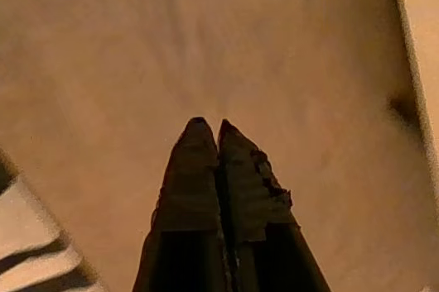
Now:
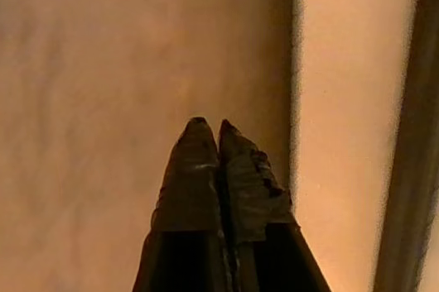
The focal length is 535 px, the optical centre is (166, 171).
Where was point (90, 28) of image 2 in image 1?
out of view
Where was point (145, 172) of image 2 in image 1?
[272, 53]
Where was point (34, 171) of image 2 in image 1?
[176, 70]
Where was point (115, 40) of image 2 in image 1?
out of view
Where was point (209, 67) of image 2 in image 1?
out of view
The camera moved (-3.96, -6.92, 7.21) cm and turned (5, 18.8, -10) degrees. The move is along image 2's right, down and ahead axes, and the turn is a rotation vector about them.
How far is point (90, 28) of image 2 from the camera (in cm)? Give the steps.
In image 1: out of view, so can't triangulate
Depth ≈ 40.4 cm
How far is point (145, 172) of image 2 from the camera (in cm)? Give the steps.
In image 1: (272, 53)
Lens distortion: small
Corrected for the turn = (272, 53) rotated by (-5, -18.8, 10) degrees = (110, 107)
Parallax in y = 107 - 172 = -65 px
Pixels from centre = 107 - 171 = -64 px
Depth = (focal length * move down - pixels from centre * move ahead) / parallax = (535 * (-6.92) - (-64) * 7.21) / (-65) = (-3702.2 - (-461.44)) / (-65) = -3240.76 / (-65) = 49.9 cm
